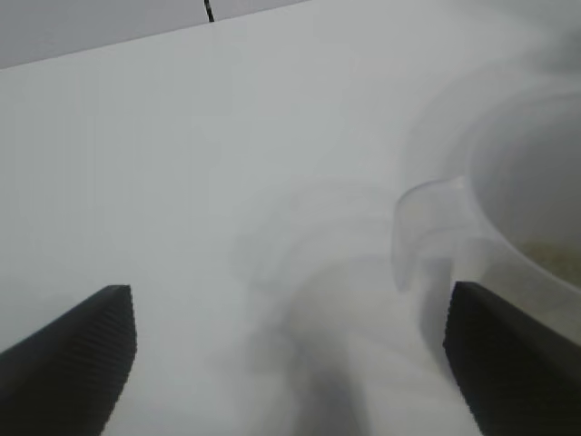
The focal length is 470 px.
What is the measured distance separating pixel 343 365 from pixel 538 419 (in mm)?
100

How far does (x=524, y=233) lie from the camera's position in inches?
7.91

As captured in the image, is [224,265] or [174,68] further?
[174,68]

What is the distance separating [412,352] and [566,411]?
0.103m

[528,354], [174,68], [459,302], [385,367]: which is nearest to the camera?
[528,354]

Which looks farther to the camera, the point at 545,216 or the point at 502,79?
the point at 502,79

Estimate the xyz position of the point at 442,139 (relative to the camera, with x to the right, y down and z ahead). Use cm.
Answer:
(7.8, -3.6, 25.2)

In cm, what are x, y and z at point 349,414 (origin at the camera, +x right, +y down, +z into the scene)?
(1.9, 7.4, 16.7)

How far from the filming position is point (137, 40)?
37.0cm

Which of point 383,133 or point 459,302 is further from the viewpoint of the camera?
point 383,133

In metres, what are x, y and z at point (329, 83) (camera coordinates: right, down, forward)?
(0.022, -0.079, 0.302)

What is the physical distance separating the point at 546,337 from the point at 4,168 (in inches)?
11.78

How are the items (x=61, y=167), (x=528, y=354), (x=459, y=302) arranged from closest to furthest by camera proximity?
(x=528, y=354)
(x=459, y=302)
(x=61, y=167)

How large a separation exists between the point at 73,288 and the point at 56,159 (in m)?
0.102

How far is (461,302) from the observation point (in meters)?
0.116

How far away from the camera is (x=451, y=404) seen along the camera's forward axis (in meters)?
0.164

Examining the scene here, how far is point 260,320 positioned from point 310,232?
0.161 ft

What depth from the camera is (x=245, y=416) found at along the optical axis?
0.563 ft

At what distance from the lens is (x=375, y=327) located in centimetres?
18.7

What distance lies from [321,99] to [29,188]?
0.178 meters

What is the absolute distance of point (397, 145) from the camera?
25.4 centimetres

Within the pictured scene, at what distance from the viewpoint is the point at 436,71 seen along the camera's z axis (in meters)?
0.295

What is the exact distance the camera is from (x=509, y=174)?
227 millimetres
